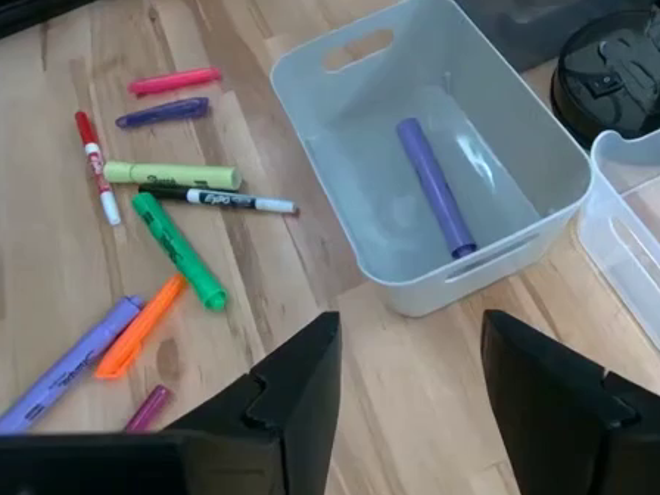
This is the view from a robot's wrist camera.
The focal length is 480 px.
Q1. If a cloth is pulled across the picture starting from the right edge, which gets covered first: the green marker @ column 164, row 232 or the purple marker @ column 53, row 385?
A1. The green marker

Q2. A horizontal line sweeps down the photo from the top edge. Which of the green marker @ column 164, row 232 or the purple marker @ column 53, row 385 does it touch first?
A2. The green marker

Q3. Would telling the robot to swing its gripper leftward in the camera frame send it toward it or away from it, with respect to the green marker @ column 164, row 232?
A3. Toward it

